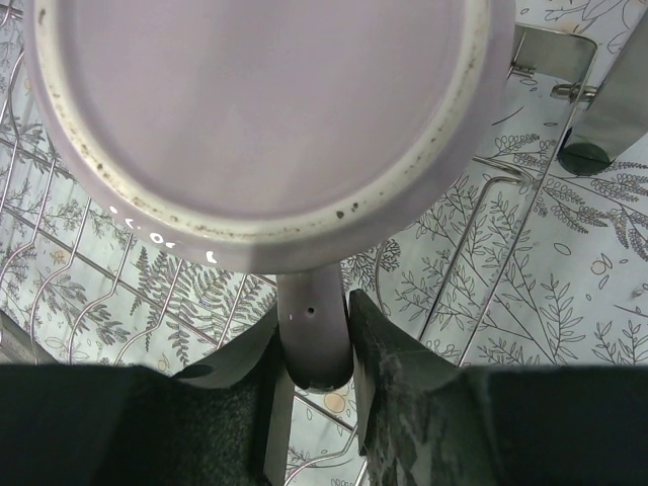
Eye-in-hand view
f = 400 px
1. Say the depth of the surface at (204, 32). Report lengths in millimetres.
81 mm
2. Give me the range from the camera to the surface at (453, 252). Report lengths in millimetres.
199 mm
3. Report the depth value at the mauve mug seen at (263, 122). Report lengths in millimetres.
80 mm
